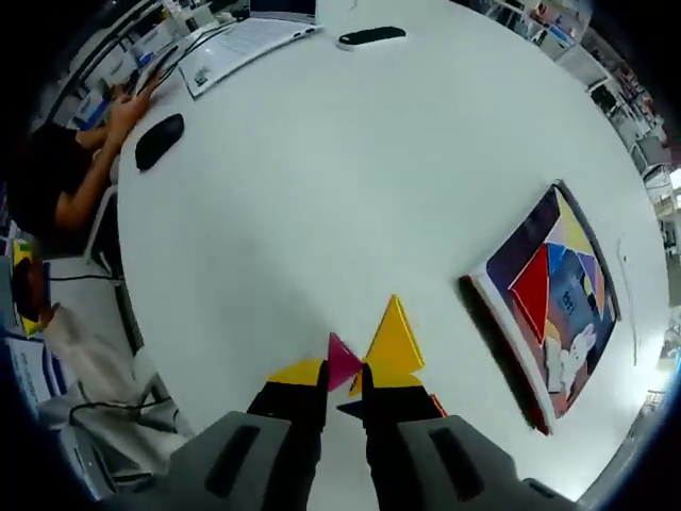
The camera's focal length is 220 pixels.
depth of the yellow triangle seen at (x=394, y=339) 15.0 centimetres
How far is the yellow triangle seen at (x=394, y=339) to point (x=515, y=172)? 19.6 centimetres
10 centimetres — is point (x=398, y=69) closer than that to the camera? nope
